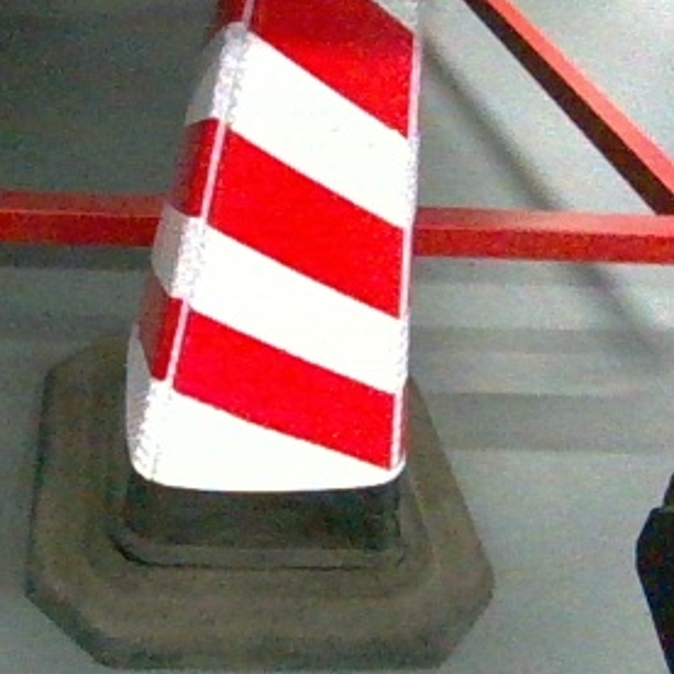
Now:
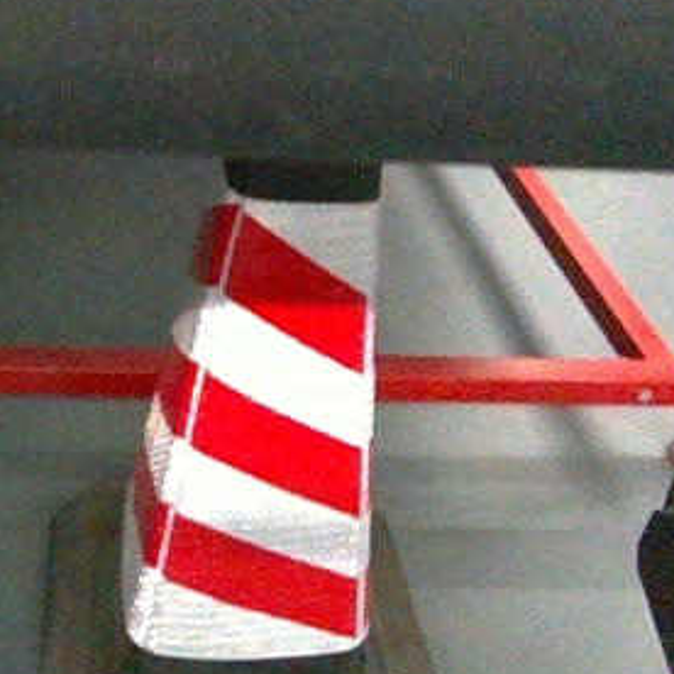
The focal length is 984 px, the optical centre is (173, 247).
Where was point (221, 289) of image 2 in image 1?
[245, 24]
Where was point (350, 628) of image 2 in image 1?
[384, 457]
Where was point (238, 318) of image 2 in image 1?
[264, 60]
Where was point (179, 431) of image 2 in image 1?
[194, 210]
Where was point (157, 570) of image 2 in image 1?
[166, 382]
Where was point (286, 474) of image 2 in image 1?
[317, 262]
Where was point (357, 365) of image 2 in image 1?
[400, 121]
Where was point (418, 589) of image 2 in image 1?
[451, 450]
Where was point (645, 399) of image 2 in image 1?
out of view
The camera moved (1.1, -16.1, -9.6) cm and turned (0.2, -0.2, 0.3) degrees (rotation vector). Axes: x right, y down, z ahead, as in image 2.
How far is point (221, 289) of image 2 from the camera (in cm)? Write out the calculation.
In image 1: (245, 24)
Lens distortion: small
With the camera's turn undone = (245, 24) rotated by (-0.2, 0.2, -0.3) degrees = (247, 27)
Shift in y = 27 - 289 = -262 px
Pixels from centre = 27 - 247 = -220 px
Depth = (focal length × move down - pixels from centre × move ahead) / shift = (984 × (-16.1) - (-220) × (-9.6)) / (-262) = (-15842.4 - 2112) / (-262) = -17954.4 / (-262) = 68.5 cm
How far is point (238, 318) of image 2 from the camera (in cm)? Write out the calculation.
In image 1: (264, 60)
Lens distortion: small
With the camera's turn undone = (264, 60) rotated by (-0.2, 0.2, -0.3) degrees = (266, 63)
Shift in y = 63 - 318 = -255 px
Pixels from centre = 63 - 247 = -184 px
Depth = (focal length × move down - pixels from centre × move ahead) / shift = (984 × (-16.1) - (-184) × (-9.6)) / (-255) = (-15842.4 - 1766.4) / (-255) = -17608.8 / (-255) = 69.1 cm
